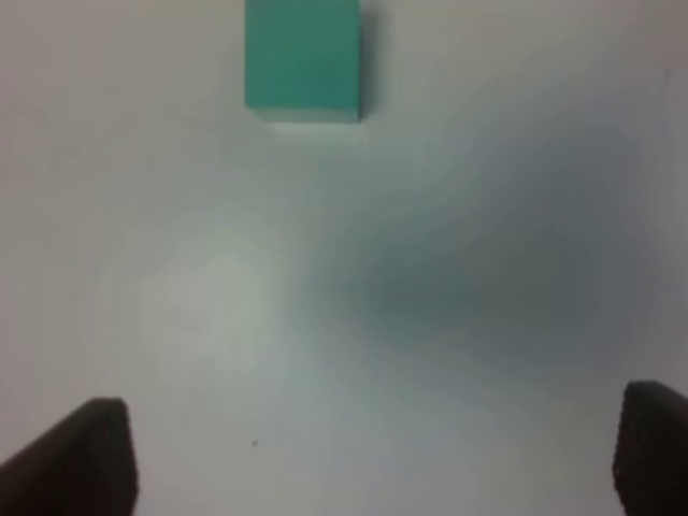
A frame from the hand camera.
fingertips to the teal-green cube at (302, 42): 15.3 centimetres
